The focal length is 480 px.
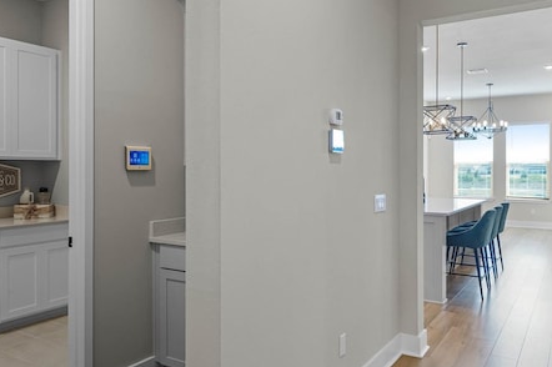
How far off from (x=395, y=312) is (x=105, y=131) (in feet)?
7.52

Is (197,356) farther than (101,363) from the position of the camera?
No

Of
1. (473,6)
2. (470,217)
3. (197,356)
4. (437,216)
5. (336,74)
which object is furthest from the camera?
(470,217)

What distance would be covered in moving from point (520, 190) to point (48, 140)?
10.0m

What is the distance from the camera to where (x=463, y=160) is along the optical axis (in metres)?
11.7

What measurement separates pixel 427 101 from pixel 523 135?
2.18 metres

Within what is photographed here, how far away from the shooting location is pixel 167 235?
310 cm

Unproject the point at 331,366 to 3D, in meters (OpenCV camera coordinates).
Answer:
(0.29, 0.95, 2.55)

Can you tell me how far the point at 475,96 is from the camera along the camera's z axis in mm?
10866

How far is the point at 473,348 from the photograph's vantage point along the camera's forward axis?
3625 mm

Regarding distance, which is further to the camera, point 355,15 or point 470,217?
point 470,217

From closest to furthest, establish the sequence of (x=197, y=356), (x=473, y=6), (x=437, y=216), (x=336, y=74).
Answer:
(x=197, y=356) → (x=336, y=74) → (x=473, y=6) → (x=437, y=216)

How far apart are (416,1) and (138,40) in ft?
6.44

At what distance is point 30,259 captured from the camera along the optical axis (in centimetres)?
403

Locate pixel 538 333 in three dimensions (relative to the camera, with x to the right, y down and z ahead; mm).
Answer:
(2074, 1186, 3952)

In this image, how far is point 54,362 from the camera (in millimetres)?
3283

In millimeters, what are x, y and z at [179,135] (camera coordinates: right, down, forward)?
(-653, -324, 3197)

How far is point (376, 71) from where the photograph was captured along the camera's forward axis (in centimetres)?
308

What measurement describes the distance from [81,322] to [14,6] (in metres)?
3.43

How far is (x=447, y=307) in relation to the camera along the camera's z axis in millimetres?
4707

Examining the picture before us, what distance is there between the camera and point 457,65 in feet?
24.7

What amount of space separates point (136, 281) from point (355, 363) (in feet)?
4.50
